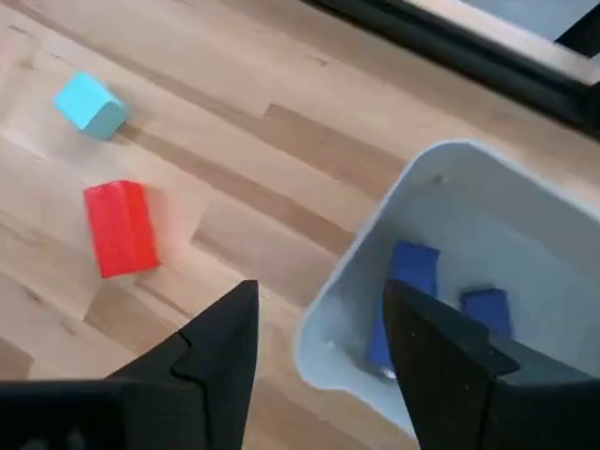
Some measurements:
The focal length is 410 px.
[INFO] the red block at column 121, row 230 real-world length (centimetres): 5.9
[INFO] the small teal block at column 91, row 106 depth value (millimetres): 266
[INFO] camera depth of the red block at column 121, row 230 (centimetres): 26.2
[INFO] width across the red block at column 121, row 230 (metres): 0.037
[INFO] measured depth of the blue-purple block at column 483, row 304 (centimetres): 25.0
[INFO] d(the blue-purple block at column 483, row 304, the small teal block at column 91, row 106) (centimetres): 28.2
